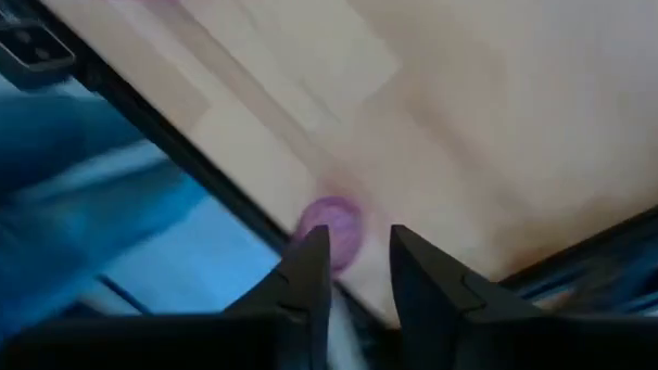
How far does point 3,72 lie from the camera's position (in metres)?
0.270

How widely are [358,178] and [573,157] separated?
16.6 centimetres

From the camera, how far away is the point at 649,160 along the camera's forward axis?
0.250 metres

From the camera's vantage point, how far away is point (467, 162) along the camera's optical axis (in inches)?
11.10

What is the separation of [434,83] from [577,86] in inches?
3.76

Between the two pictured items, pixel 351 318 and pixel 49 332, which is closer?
pixel 49 332

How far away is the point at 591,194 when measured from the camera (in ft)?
0.889

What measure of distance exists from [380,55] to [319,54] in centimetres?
4.6

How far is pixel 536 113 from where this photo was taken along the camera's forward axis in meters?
0.253

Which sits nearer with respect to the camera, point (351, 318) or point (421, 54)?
point (421, 54)

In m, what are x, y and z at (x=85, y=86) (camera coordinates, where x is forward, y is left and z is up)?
(0.314, 0.218, 0.089)

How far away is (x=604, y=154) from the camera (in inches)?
10.07

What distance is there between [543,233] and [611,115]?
106 mm

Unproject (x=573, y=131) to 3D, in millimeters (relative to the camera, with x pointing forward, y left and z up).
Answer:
(253, -179, 39)

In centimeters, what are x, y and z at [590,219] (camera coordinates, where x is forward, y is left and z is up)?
(28.0, -21.1, -2.8)

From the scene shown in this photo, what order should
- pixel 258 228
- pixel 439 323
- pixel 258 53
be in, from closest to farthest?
pixel 439 323 < pixel 258 53 < pixel 258 228

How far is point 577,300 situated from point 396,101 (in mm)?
216

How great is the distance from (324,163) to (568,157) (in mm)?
192

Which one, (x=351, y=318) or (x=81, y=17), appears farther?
(x=351, y=318)

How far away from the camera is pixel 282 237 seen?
36.1 cm

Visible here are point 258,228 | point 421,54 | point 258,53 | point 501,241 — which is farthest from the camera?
point 258,228

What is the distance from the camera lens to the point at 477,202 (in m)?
0.296

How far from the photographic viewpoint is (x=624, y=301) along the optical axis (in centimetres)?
26.8
